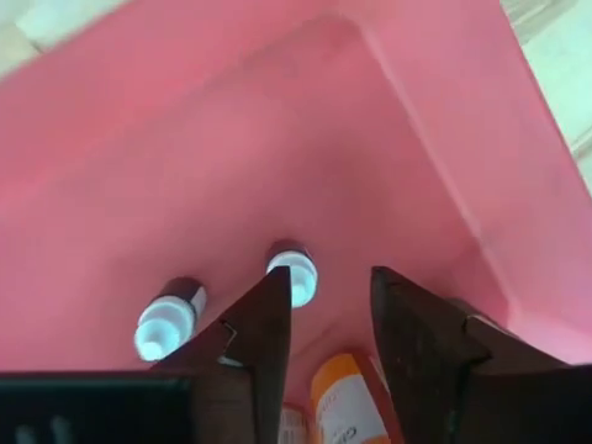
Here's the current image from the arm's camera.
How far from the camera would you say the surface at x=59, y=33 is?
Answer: 154 mm
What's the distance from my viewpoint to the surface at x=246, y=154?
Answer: 166 mm
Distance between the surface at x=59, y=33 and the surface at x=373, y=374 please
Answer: 182 mm
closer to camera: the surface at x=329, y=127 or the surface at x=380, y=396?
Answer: the surface at x=380, y=396
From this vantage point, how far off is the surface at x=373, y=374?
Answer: 162 mm
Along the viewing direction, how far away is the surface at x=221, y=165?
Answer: 166 mm
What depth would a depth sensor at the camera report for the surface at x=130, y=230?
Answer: 166 mm
